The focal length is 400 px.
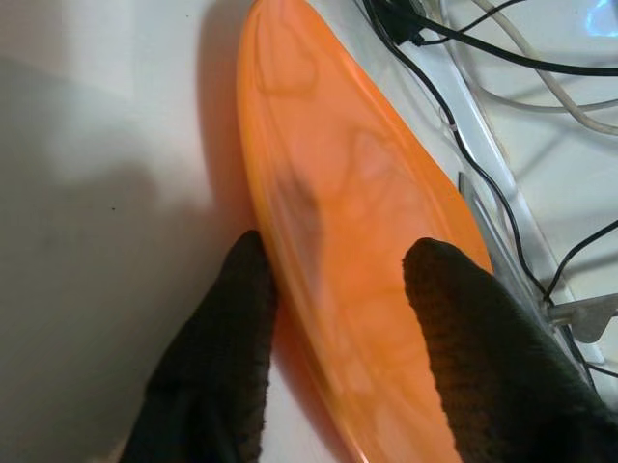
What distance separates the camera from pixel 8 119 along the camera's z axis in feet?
0.238

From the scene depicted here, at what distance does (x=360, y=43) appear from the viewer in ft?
0.974

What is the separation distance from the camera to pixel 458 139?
0.437 m

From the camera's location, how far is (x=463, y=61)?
419 millimetres

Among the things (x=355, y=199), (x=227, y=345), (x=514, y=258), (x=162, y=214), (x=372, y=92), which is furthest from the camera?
(x=514, y=258)

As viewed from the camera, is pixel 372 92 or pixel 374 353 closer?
pixel 374 353

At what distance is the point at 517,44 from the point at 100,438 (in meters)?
0.467

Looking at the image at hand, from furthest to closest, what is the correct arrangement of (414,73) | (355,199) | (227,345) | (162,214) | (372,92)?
(414,73)
(372,92)
(355,199)
(162,214)
(227,345)

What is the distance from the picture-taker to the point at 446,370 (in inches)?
3.14

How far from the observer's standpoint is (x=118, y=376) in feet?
0.240

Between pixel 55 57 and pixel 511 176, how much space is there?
1.618ft

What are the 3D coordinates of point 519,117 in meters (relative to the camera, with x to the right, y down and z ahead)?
(0.236, -0.131, 0.437)

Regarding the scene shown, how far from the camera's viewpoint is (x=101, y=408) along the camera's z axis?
7.0 centimetres

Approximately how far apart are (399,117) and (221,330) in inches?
8.79

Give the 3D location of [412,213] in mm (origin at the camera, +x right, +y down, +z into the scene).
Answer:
(61, -12, 234)

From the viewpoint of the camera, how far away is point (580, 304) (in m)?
0.474

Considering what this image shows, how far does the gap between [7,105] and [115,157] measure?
0.020 metres

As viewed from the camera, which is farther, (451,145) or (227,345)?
(451,145)

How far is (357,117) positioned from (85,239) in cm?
17.5

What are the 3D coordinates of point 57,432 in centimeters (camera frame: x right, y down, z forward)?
(-4.2, 3.3, 6.4)

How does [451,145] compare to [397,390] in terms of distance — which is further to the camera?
[451,145]

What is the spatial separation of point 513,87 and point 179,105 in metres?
0.421

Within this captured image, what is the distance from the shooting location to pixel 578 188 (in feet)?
1.520
